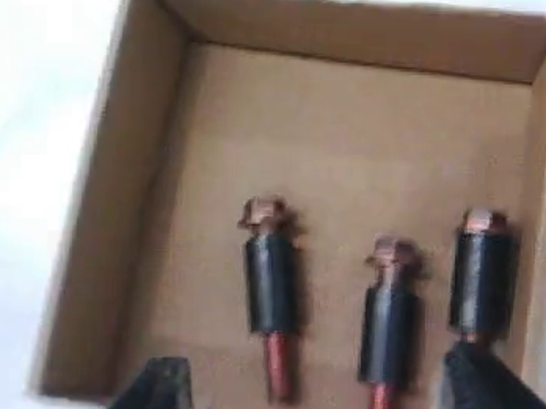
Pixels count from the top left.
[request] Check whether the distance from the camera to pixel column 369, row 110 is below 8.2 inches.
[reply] nope
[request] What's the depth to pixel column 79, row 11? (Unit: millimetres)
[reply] It's 289 millimetres away.
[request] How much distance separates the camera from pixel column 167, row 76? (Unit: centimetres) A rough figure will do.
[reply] Roughly 28 centimetres.
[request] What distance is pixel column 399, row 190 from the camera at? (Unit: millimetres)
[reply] I'd estimate 268 millimetres.
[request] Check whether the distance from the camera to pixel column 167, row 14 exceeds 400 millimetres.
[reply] nope
